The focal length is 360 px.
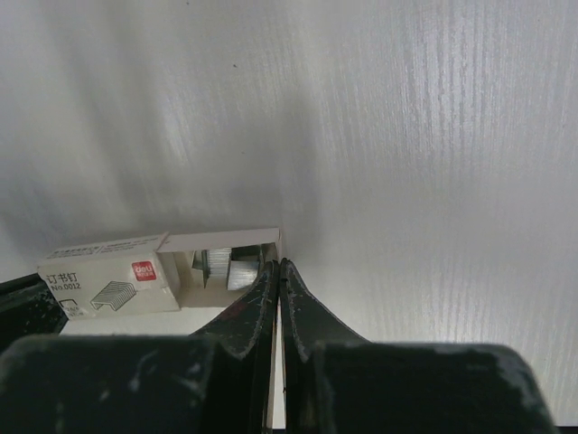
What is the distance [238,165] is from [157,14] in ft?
0.188

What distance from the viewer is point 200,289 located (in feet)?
0.494

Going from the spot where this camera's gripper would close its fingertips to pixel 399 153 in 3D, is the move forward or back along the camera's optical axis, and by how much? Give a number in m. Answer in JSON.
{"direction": "back", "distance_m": 0.021}

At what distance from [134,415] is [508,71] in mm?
134

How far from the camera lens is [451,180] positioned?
0.426ft

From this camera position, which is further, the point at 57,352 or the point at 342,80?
the point at 342,80

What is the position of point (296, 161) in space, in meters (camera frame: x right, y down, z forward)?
(0.003, -0.022, 0.134)

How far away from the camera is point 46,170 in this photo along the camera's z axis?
149 mm

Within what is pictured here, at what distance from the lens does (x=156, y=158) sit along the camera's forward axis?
14.1 cm

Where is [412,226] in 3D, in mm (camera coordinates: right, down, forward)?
(49, 3, 140)

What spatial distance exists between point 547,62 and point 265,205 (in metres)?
0.106

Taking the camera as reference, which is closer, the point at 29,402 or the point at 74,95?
the point at 29,402

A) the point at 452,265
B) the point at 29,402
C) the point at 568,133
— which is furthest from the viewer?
the point at 452,265

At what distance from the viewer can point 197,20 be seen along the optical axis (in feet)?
0.386

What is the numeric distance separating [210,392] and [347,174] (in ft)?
0.369

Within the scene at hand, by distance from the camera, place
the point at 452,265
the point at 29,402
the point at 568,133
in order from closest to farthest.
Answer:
1. the point at 29,402
2. the point at 568,133
3. the point at 452,265

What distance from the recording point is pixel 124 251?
140mm

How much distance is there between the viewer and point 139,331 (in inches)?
7.28

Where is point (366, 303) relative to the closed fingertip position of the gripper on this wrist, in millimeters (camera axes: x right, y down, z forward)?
(38, 17, 10)

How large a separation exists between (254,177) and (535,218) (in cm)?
10.8

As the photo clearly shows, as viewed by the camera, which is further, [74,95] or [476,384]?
[74,95]

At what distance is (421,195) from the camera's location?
134 millimetres

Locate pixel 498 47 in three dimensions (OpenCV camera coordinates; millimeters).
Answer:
(66, -54, 110)

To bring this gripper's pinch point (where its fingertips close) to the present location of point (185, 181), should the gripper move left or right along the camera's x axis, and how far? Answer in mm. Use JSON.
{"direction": "left", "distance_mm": 38}

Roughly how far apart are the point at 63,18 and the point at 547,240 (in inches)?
7.72

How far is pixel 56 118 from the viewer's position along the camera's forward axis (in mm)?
139

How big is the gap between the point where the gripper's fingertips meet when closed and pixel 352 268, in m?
0.031
